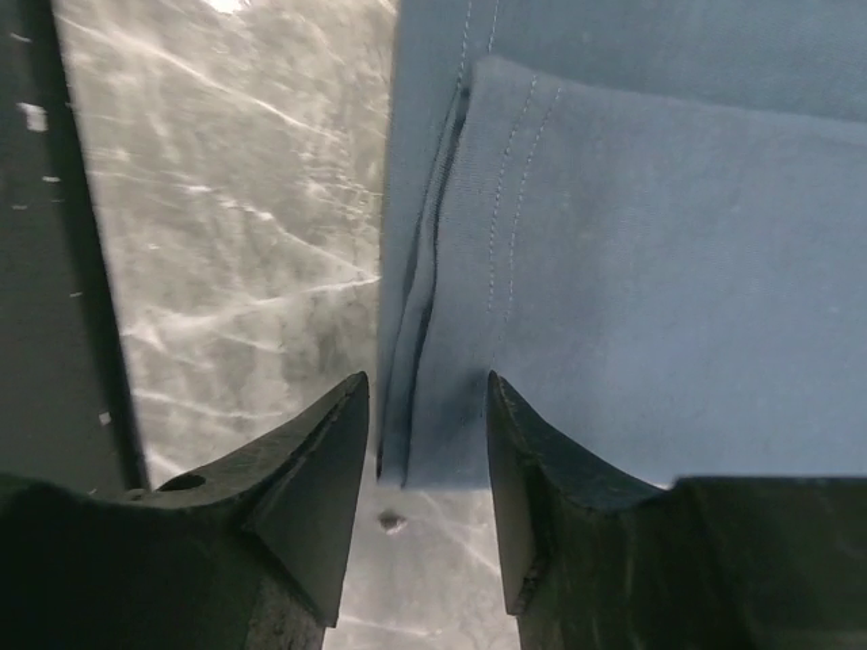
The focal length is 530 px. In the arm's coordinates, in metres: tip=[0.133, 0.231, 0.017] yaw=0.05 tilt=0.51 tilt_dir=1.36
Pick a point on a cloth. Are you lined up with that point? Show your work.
Cloth: at (772, 60)
Where the gripper would land: (422, 374)
Error right in the picture ≈ 0.092 m
Error up in the picture ≈ 0.084 m
Picture right, in the arm's axes = (cos(yaw), sin(yaw)) = (cos(0.05), sin(0.05)) = (0.999, 0.050)
Picture up, in the arm's axes = (-sin(yaw), cos(yaw)) = (-0.050, 0.999)
Move = error right · picture right + error up · picture up = 0.092 · (0.999, 0.050) + 0.084 · (-0.050, 0.999) = (0.088, 0.089) m
New position = tip + move = (0.133, 0.231) + (0.088, 0.089) = (0.221, 0.320) m
Distance to move = √(0.088² + 0.089²) = 0.125 m
Lined up (within 0.02 m)? 0.125 ≥ 0.02, so no
